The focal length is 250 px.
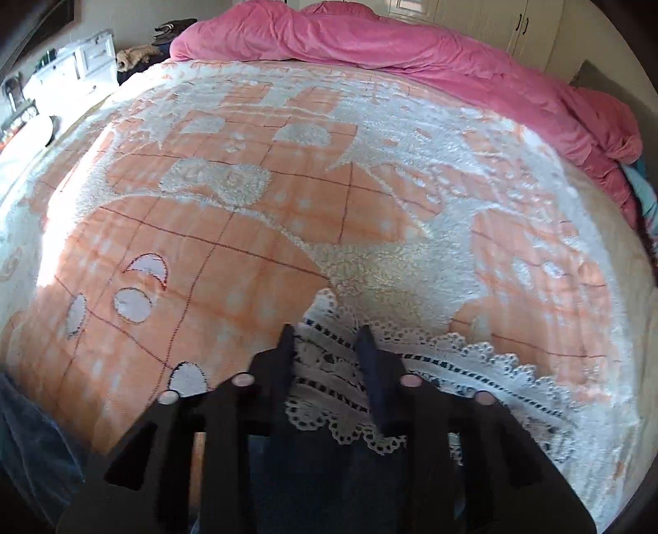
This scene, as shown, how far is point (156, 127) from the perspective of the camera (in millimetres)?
233

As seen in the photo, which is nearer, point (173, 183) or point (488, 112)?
point (173, 183)

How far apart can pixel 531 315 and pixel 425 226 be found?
0.107m

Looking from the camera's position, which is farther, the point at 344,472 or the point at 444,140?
the point at 444,140

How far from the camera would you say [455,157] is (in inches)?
8.95

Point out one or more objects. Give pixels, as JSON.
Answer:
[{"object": "pink duvet", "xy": [411, 45]}]

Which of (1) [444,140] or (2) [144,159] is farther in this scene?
(1) [444,140]

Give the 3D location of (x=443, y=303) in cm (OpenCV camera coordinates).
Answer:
(7.0, 2.0, 13.9)

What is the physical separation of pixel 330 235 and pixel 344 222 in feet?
0.048

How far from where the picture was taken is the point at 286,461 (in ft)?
0.300

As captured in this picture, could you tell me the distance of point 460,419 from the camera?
0.201ft

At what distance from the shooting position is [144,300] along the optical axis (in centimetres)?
12.5

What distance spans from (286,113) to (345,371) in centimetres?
27.1

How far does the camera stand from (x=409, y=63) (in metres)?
0.387

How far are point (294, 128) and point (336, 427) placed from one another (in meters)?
0.255

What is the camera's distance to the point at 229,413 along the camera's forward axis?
60mm

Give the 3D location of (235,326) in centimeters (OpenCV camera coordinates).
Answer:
(-4.8, 3.0, 12.5)

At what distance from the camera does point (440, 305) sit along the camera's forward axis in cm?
13.8
